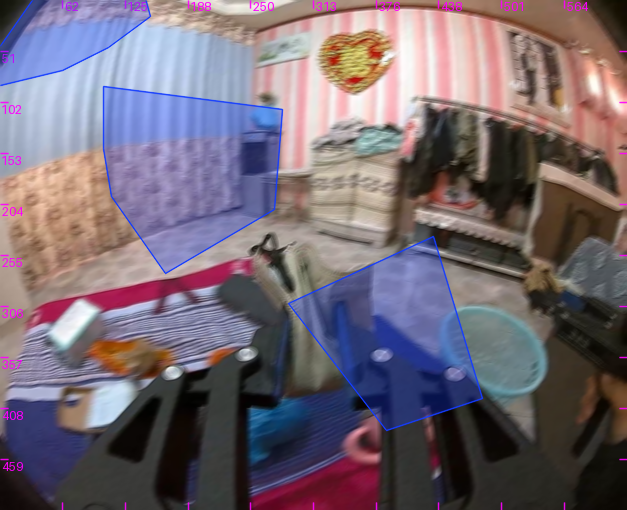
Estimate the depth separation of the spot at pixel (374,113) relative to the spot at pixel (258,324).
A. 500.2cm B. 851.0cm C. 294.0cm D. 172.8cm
D.
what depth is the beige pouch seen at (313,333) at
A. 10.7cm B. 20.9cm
A.
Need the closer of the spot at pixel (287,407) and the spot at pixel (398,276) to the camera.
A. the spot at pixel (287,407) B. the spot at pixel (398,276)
A.
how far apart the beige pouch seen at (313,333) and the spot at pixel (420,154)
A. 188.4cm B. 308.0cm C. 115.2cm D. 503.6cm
A.
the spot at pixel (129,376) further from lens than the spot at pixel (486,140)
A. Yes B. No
B.
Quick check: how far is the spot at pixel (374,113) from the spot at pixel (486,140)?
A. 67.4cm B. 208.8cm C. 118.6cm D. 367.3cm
C.
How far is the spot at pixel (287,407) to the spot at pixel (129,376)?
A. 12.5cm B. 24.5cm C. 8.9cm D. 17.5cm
B.
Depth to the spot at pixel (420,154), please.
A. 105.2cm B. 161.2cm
B.
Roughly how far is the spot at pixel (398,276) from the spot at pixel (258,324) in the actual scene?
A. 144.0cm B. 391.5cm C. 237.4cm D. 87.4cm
A.
